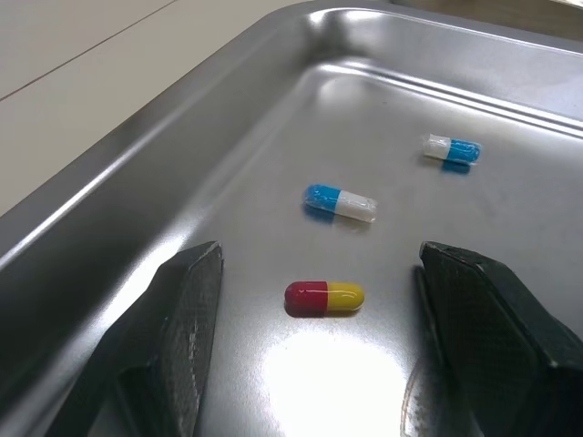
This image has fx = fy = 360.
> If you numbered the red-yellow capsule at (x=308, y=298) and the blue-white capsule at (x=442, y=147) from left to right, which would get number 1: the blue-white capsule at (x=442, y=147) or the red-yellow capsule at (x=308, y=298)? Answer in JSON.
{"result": "the red-yellow capsule"}
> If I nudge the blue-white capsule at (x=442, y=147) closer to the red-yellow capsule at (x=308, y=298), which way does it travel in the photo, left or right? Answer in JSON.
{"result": "left"}
